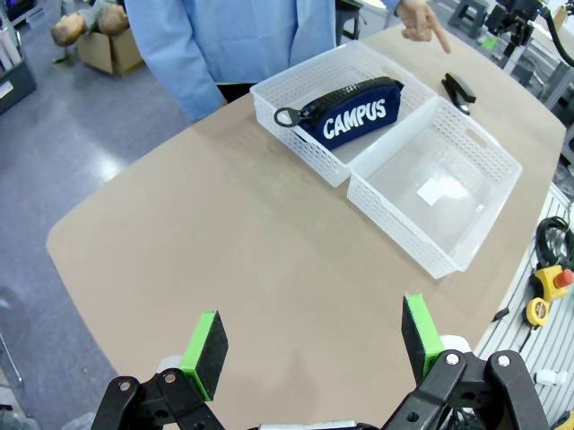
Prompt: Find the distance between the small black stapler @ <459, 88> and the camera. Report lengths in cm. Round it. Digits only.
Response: 63

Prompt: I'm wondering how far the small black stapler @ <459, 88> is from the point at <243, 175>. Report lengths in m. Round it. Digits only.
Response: 0.53

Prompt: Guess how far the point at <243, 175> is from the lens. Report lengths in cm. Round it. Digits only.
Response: 51

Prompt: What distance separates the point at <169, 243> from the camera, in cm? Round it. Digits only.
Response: 45

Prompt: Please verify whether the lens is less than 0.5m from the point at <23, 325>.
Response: No.

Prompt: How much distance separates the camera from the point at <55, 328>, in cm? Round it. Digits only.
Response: 114

